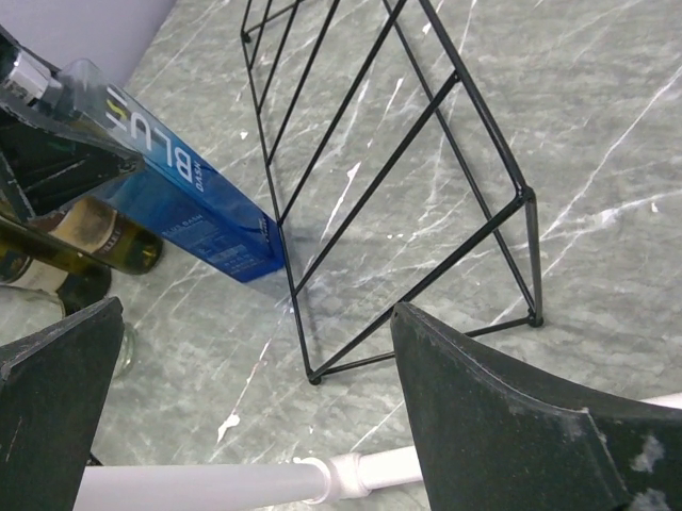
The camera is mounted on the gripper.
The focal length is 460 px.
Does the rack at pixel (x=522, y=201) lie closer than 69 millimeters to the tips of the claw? No
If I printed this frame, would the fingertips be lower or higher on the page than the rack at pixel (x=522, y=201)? Lower
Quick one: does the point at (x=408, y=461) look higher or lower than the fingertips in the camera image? Lower
